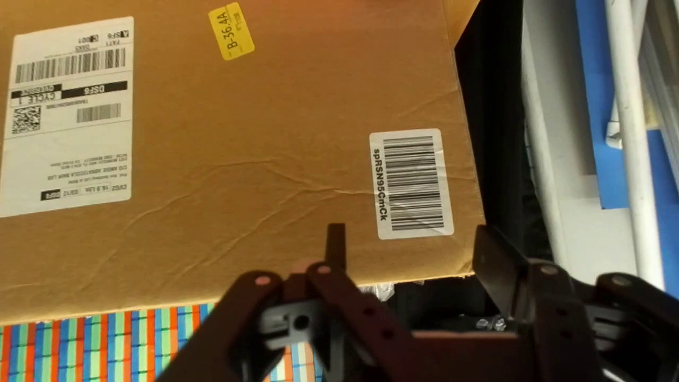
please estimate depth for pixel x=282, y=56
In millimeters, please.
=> 294 millimeters
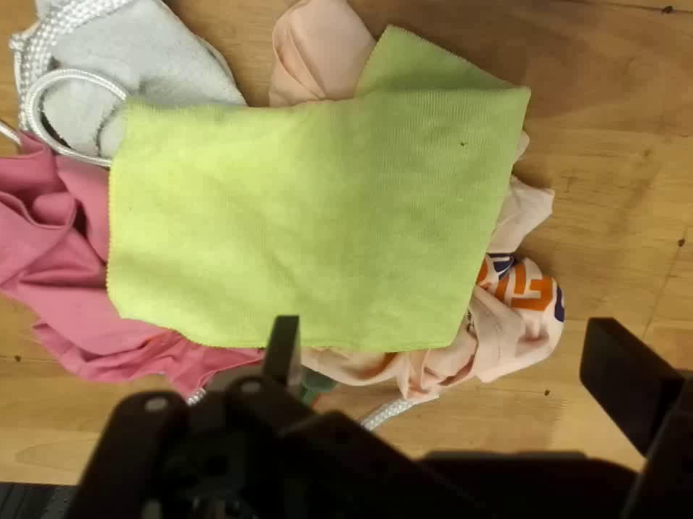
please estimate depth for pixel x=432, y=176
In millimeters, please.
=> 313 millimeters
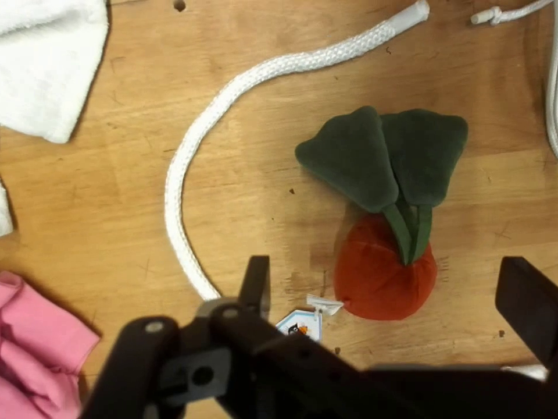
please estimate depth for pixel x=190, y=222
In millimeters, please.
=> 365 millimeters
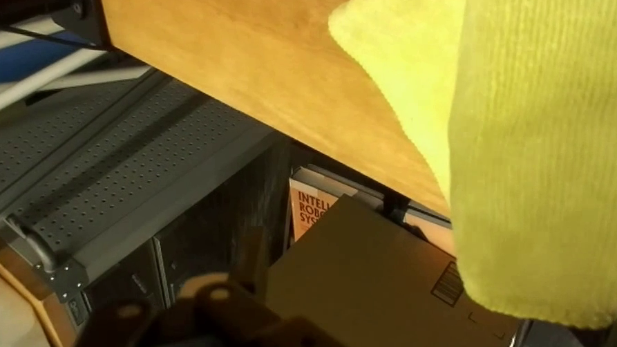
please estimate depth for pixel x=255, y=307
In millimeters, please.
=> 110 millimeters
